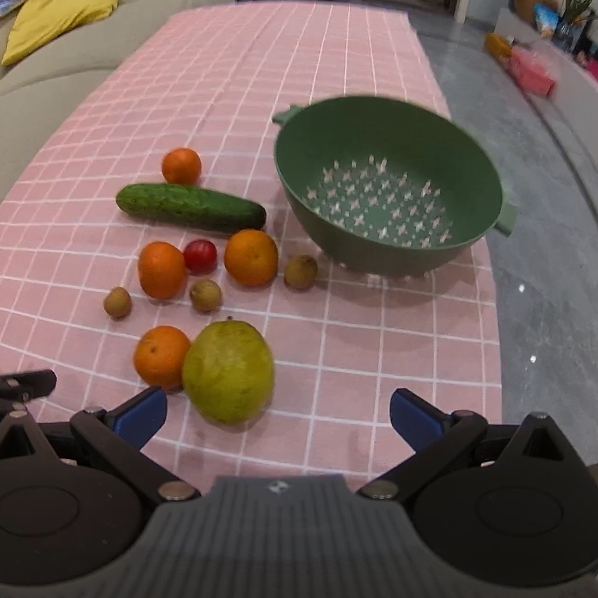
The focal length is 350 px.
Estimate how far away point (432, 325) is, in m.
0.269
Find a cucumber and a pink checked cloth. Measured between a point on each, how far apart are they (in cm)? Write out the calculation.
Cucumber: pixel (191, 208), depth ≈ 29.3 cm
Pink checked cloth: pixel (331, 356), depth ≈ 26.3 cm
Difference across the image ≈ 17.2 cm
Depth difference = 29.3 - 26.3 = 3.0 cm
Total distance = √(difference across the image² + depth difference²) = √(17.2² + 3.0²) = 17.5 cm
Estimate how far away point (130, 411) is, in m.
0.094
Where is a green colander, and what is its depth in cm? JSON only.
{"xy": [385, 192], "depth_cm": 33.2}
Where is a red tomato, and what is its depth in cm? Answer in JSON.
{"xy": [199, 256], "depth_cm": 28.3}
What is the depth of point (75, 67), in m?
0.582
